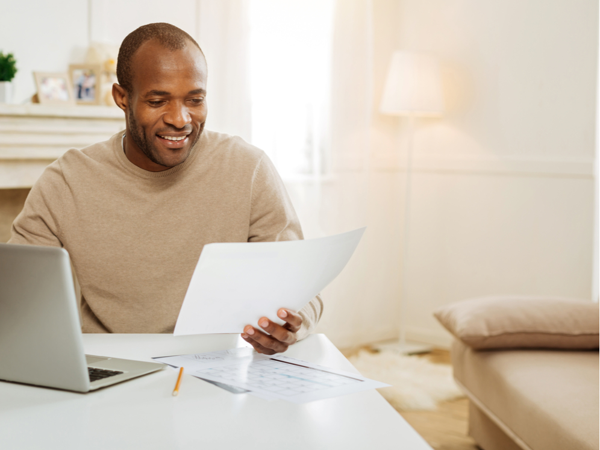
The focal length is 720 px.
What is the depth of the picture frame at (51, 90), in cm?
290.6
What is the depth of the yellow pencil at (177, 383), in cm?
91.9
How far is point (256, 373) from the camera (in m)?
1.005
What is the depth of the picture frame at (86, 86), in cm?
303.3
